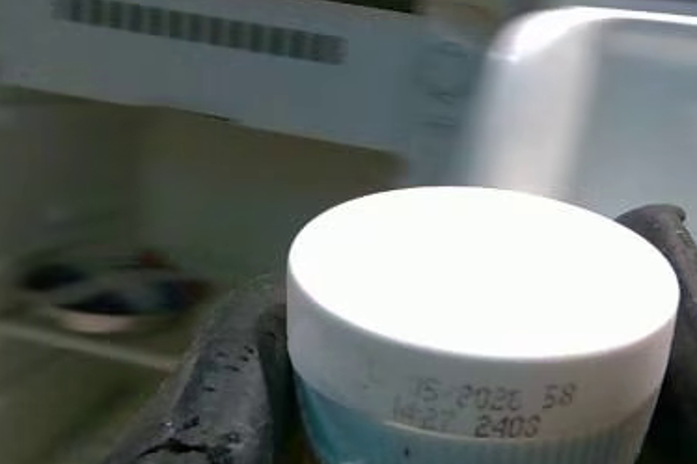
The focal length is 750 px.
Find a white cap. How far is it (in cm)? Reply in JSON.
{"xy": [479, 334], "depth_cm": 6.1}
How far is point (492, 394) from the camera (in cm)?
5.9
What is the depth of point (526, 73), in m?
0.273
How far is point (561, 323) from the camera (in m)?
0.063
